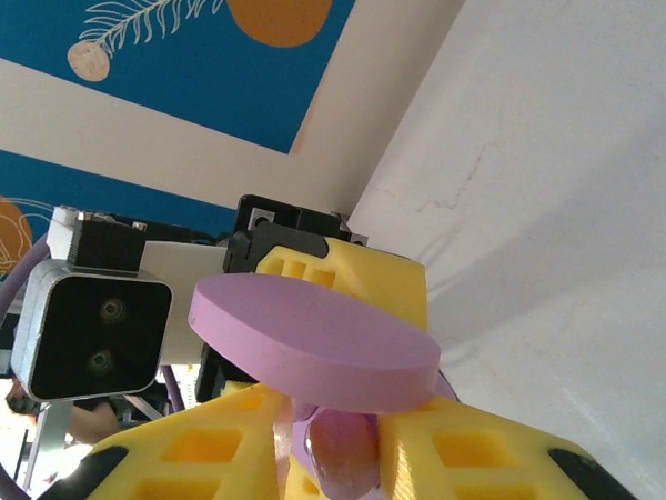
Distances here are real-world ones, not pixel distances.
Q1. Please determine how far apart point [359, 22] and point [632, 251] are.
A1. 48.5 centimetres.

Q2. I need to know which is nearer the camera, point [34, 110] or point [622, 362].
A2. Point [622, 362].

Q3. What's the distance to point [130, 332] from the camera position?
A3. 15.0 centimetres.

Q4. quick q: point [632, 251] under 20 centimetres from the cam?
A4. No.

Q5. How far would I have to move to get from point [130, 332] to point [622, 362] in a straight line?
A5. 36.7 centimetres.

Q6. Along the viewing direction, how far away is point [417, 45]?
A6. 68.6 centimetres.

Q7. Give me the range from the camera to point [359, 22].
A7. 63.8 centimetres.

